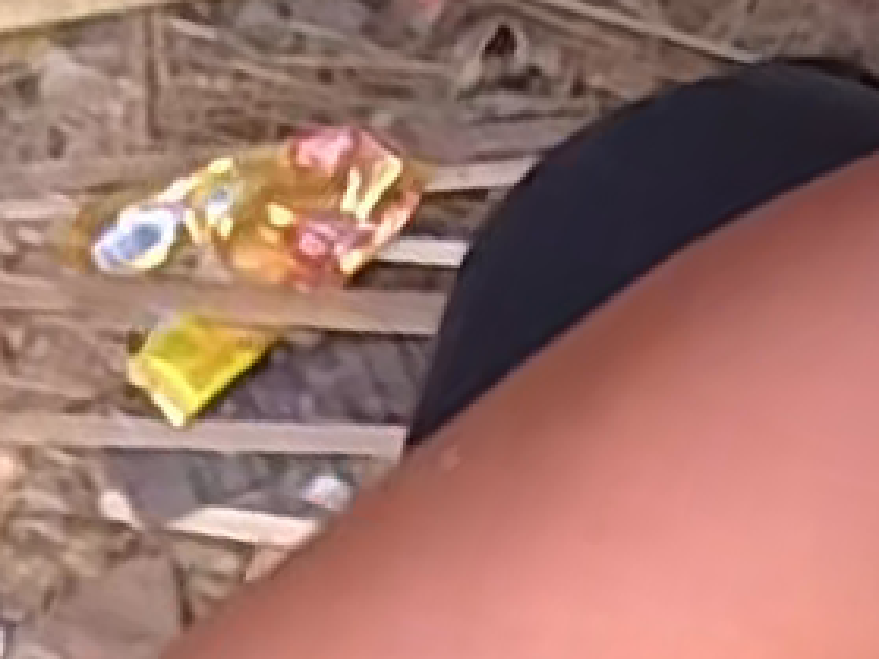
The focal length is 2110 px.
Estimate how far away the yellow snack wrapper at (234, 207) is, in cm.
90.4
